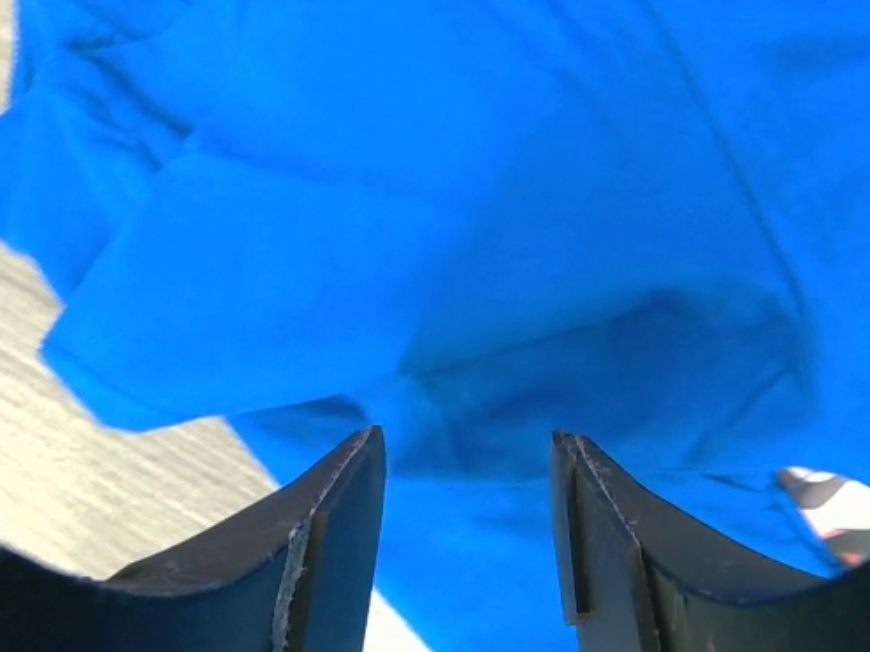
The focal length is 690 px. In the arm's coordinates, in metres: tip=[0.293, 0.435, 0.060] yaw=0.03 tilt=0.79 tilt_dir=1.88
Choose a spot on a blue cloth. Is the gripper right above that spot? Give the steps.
Blue cloth: pixel (695, 210)
Where the gripper would land: (496, 431)
Gap right in the image ≈ 0.046 m
Gap up in the image ≈ 0.053 m
Image right, in the arm's axes = (cos(yaw), sin(yaw)) = (cos(0.03), sin(0.03)) = (1.000, 0.030)
Image up, in the arm's axes = (-sin(yaw), cos(yaw)) = (-0.030, 1.000)
Move = gap right × image right + gap up × image up = 0.046 × (1.000, 0.030) + 0.053 × (-0.030, 1.000) = (0.044, 0.054) m
New position = tip + move = (0.293, 0.435) + (0.044, 0.054) = (0.337, 0.489) m
Distance to move = √(0.044² + 0.054²) = 0.070 m
Lined up (within 0.02 m)? 0.070 ≥ 0.02, so no
